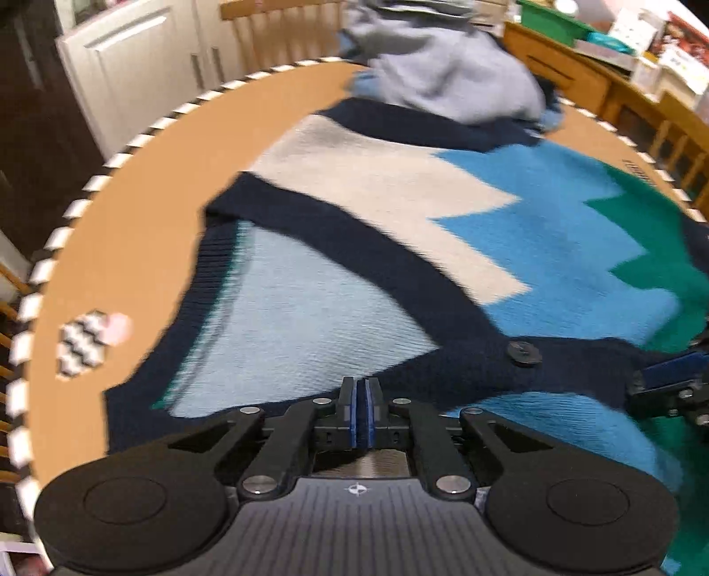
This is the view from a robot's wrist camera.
- closer one? the sideboard near 576,79 / the knitted cardigan near 465,247
- Closer: the knitted cardigan
- how far past the small patterned coaster near 84,343 is the round table near 146,231, depth-wise
- 2.0 inches, approximately.
- Report the depth value at the top button near 523,353.
- Estimated at 6.1 inches.
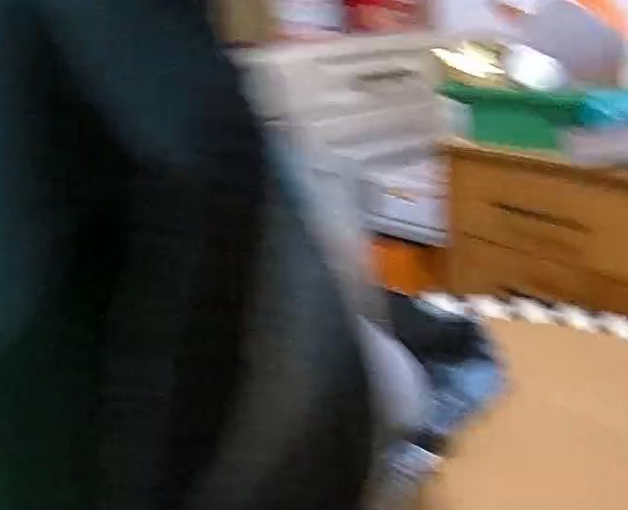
- closer one? pixel 586,405 / pixel 398,101
- Closer: pixel 586,405
- how far past pixel 592,350 is pixel 381,23, depth-wise
- 33.9 inches, approximately.
- Report the depth value at pixel 485,339.
- Estimated at 21.2 inches.
